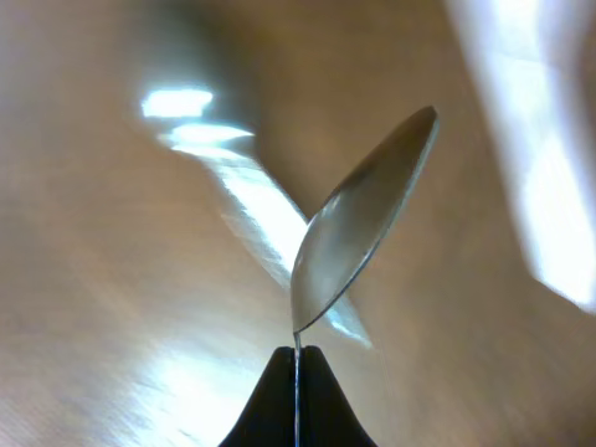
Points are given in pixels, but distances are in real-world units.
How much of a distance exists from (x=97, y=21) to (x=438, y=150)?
0.335 ft

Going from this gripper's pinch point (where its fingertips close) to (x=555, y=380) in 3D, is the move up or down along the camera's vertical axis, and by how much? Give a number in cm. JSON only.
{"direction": "down", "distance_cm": 3.1}

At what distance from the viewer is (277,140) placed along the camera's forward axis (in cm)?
11.9

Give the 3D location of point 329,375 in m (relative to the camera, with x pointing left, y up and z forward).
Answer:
(-0.006, -0.029, 0.076)

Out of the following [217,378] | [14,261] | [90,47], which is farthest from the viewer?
[217,378]

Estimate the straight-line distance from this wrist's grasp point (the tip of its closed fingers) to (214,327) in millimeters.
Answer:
56

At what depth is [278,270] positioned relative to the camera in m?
0.136

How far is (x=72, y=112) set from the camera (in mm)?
112

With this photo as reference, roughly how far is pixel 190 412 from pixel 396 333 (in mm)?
85

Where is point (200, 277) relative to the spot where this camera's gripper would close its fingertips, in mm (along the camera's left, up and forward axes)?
(32, 16, 39)

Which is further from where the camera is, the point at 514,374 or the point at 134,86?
the point at 514,374

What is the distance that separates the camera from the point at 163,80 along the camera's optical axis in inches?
4.37

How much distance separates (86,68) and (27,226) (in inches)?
2.06

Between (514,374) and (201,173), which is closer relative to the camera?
(201,173)

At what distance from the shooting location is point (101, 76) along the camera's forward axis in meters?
0.110

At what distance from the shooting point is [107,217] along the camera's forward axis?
4.91 inches

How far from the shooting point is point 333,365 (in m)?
0.152

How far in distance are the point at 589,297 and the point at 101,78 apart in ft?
0.593

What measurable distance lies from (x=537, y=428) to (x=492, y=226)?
0.105 meters

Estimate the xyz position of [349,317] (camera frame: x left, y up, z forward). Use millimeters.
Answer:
(-18, -34, 144)

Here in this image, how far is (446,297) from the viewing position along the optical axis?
5.68 inches

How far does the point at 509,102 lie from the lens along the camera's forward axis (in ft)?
0.393

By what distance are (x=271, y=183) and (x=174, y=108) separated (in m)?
0.035

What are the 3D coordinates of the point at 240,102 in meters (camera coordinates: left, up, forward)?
(0.016, 0.034, 0.115)

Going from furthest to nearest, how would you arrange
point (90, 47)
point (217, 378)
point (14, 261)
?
point (217, 378)
point (14, 261)
point (90, 47)

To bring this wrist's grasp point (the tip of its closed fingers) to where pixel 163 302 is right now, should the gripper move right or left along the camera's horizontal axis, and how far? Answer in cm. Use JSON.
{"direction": "left", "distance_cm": 4.6}
